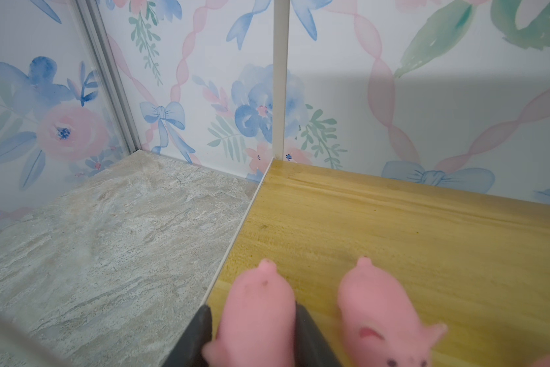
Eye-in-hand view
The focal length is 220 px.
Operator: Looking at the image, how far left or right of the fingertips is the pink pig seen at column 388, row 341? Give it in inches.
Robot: Right: 2.0 in.
